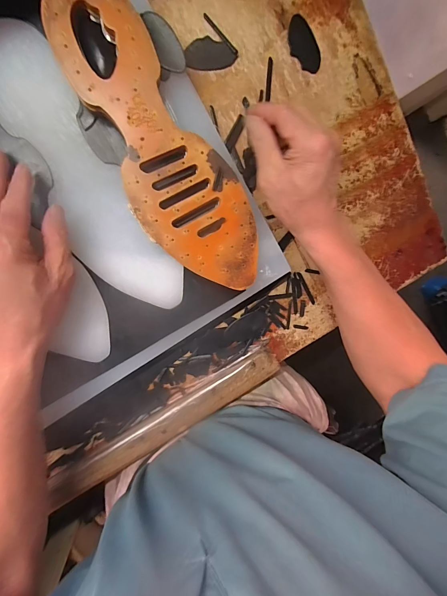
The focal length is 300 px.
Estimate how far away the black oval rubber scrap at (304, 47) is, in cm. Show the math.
Endpoints: (292, 15), (315, 73)
Actual span: about 7.1 cm
Apparent span = sqrt((315 - 292)^2 + (73 - 15)^2) = 62 px
Depth = focal length * actual span / apparent span = 300 * 7.1 / 62 = 34.4 cm
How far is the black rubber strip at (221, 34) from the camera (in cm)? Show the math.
Endpoints: (203, 14), (237, 55)
Actual span: about 5.8 cm
Apparent span = sqrt((237 - 203)^2 + (55 - 14)^2) = 53 px
Depth = focal length * actual span / apparent span = 300 * 5.8 / 53 = 32.8 cm
